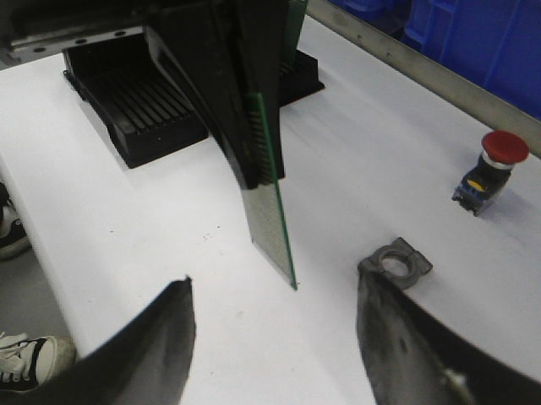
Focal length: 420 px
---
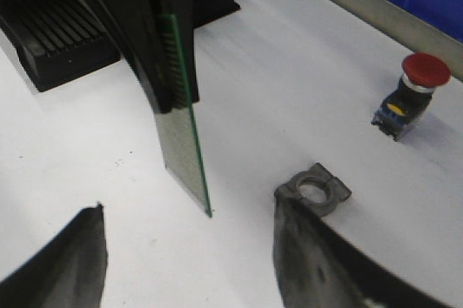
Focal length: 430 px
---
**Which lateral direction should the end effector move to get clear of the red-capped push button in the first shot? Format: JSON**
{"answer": "left"}

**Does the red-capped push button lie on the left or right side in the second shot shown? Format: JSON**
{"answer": "right"}

